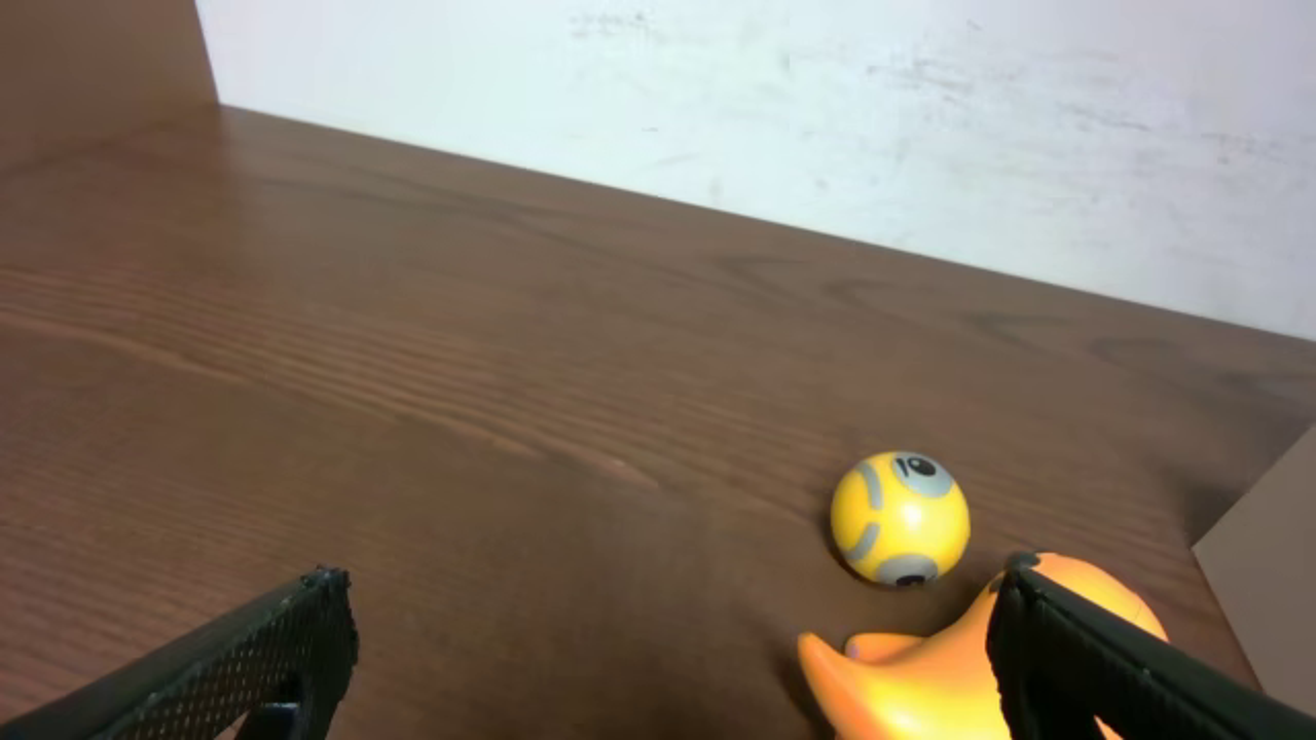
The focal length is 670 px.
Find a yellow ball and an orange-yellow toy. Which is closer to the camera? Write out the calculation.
Yellow ball: pixel (897, 502), depth ≈ 27.3 cm
Orange-yellow toy: pixel (911, 687), depth ≈ 20.2 cm
Comparison: 20.2 < 27.3
Answer: orange-yellow toy
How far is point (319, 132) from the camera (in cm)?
64.3
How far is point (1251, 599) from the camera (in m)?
0.297
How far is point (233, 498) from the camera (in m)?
0.292
